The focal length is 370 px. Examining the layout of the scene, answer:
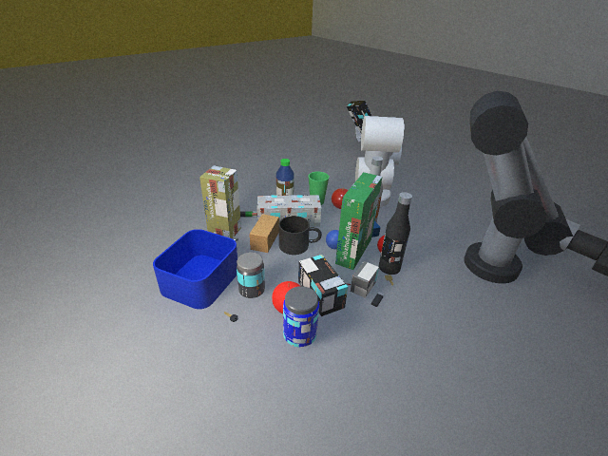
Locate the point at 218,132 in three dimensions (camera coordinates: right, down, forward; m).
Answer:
(-0.411, -0.462, 1.777)

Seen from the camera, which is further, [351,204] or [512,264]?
[512,264]

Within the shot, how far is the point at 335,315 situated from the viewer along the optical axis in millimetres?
871

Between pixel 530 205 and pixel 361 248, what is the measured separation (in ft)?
1.36

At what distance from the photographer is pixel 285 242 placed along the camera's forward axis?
1030 millimetres

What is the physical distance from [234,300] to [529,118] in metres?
2.08

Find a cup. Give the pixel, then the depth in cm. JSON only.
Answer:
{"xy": [318, 185], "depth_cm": 121.1}

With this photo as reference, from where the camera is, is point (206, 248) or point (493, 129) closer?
point (493, 129)

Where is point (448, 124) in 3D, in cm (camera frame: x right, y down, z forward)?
(78.0, -55.5, 197.8)

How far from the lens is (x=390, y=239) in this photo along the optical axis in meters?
0.93

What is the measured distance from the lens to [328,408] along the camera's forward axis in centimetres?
68.7

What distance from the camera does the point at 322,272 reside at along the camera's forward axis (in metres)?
0.89

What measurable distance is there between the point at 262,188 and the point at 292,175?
0.592 feet

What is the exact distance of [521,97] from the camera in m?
2.47

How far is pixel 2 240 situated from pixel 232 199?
0.67m

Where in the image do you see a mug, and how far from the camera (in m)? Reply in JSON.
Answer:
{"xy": [295, 239], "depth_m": 1.016}

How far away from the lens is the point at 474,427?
2.195 ft

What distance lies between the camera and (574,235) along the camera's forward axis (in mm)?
976

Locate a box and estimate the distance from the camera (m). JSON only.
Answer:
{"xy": [357, 219], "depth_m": 0.910}

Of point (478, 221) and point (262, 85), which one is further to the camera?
point (262, 85)
